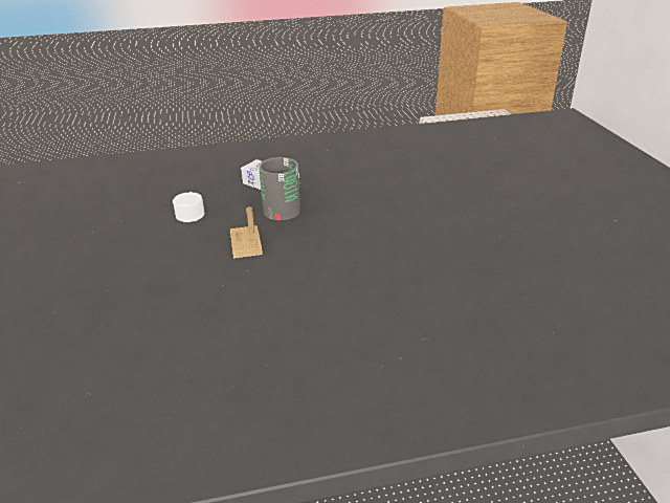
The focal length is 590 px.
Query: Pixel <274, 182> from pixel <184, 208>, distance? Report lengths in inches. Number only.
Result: 5.7
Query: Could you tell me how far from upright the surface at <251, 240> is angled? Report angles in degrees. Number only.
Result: 90
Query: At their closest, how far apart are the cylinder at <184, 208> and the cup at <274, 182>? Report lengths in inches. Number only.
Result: 3.6
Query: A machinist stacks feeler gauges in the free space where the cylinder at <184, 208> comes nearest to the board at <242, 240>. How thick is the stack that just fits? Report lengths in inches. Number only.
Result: 2.9
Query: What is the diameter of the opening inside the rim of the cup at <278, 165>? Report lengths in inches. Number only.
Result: 2.1
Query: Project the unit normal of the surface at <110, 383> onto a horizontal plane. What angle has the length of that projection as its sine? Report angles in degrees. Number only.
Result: 0
